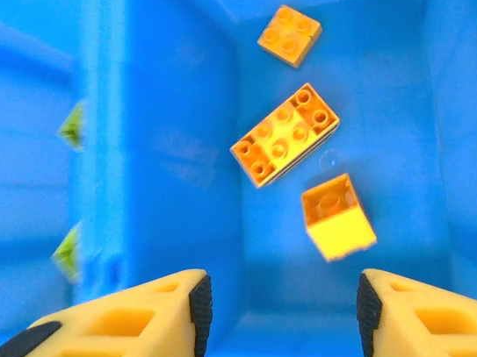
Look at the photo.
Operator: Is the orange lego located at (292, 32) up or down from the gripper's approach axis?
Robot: up
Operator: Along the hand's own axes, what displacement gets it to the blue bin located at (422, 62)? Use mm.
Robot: right 86 millimetres; up 32 millimetres; forward 146 millimetres
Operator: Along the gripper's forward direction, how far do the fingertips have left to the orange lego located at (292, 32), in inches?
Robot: 6.7 inches
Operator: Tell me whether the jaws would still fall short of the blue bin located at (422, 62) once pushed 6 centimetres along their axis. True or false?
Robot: true
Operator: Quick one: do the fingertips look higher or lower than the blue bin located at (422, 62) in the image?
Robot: lower
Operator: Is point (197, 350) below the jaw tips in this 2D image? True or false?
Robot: true
